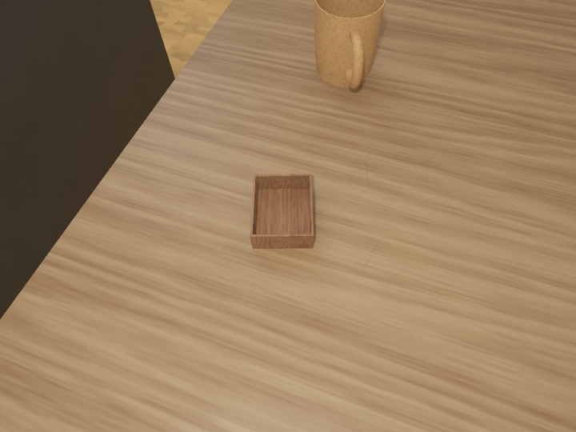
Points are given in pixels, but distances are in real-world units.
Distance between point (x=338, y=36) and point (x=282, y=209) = 7 in
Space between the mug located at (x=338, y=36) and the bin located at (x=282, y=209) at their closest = 4 in
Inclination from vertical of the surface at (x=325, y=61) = 4 degrees
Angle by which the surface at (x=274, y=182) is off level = 90 degrees
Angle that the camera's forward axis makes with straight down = 32 degrees
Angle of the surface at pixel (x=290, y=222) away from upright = 90 degrees
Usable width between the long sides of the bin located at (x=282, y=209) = 2 in
